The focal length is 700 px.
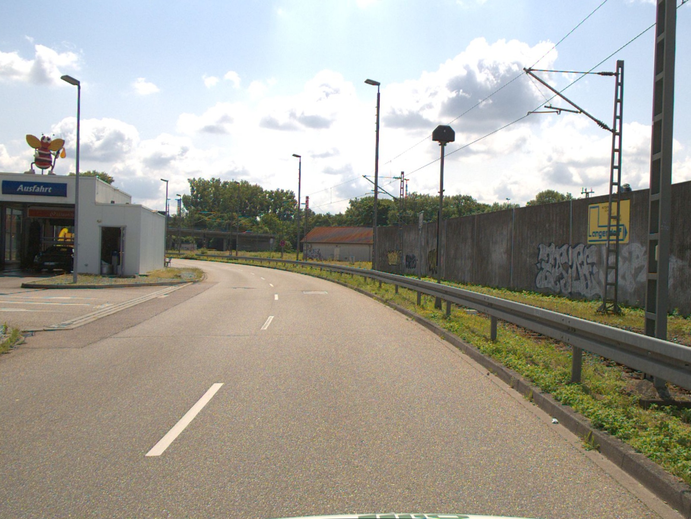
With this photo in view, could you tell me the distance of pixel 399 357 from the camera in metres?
10.5

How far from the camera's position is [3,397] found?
765 centimetres

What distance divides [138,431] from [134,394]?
172 centimetres

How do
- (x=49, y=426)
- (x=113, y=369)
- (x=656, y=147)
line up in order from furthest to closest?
(x=113, y=369), (x=656, y=147), (x=49, y=426)

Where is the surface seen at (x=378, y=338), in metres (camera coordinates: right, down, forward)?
(0.62, 1.40, 13.00)

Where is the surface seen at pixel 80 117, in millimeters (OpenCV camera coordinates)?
(-10170, -5199, 27271)

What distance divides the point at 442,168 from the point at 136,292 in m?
13.1

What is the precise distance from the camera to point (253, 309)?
19.5 m

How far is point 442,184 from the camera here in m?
19.6

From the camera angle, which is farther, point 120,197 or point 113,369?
point 120,197

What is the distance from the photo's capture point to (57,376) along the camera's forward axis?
355 inches

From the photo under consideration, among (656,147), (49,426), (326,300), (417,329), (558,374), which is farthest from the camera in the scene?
(326,300)

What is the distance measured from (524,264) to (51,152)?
23.7 meters

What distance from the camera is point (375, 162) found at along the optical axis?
36757 mm

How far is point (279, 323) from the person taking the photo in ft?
51.3

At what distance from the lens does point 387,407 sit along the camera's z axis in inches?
278

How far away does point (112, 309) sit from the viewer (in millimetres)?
19261

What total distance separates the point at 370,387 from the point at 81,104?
75.9ft

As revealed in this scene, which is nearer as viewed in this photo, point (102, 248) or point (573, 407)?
point (573, 407)

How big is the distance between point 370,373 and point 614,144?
15.7m

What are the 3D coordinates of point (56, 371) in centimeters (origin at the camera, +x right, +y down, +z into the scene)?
(-388, 143, 955)

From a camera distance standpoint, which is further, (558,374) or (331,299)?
(331,299)

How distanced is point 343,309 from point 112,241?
907 inches
